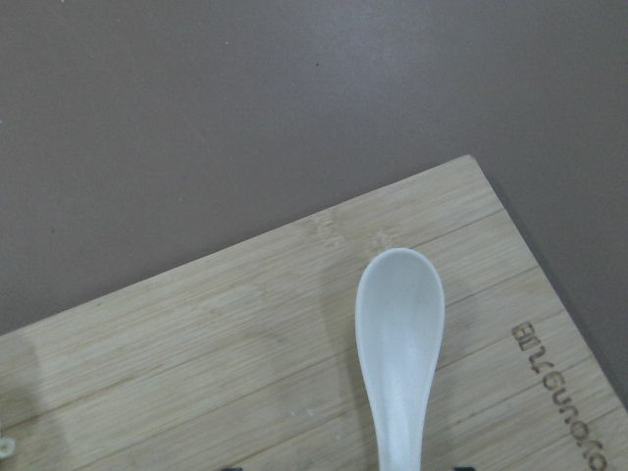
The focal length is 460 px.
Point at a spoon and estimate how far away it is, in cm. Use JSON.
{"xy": [399, 303], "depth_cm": 18.7}
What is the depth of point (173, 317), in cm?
19.6
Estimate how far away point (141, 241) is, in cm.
22.3
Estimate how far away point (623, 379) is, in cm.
21.0
